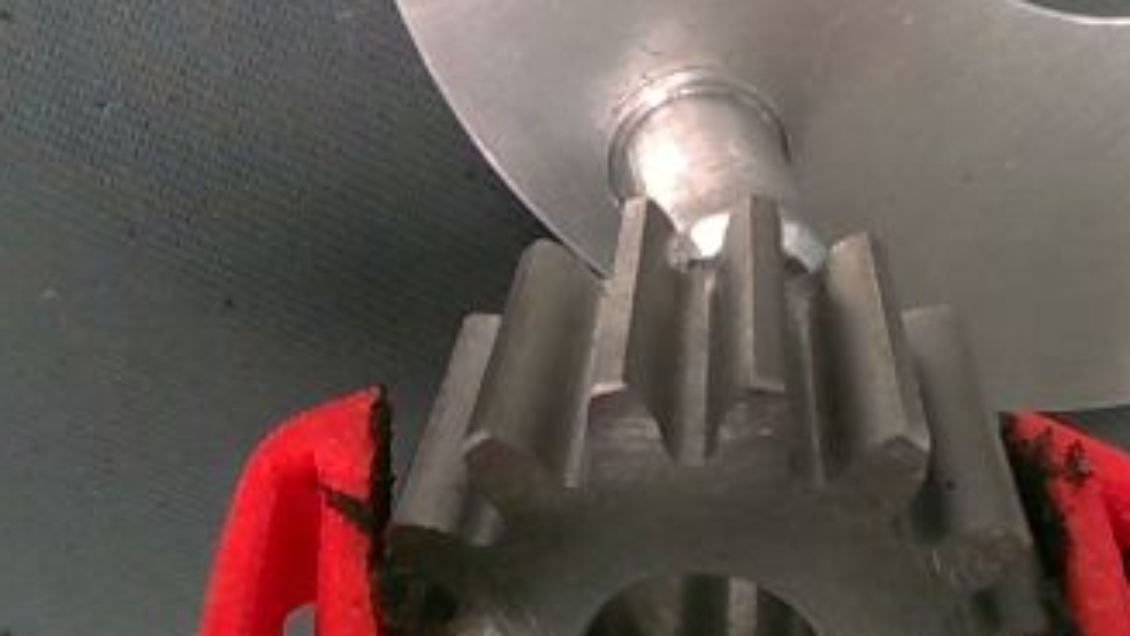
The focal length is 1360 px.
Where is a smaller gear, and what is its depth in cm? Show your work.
Position in the image: (710, 506)
Opposite edges: (430, 584), (1021, 519)
Size in the image = sqrt((1021 - 430)^2 + (584 - 519)^2) = 595 px
True size ≈ 3.4 cm
Depth = focal length * true size / size in the image = 1360 * 3.4 / 595 = 7.8 cm
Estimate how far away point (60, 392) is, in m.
0.142
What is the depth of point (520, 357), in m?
0.082
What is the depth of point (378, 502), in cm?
8.1
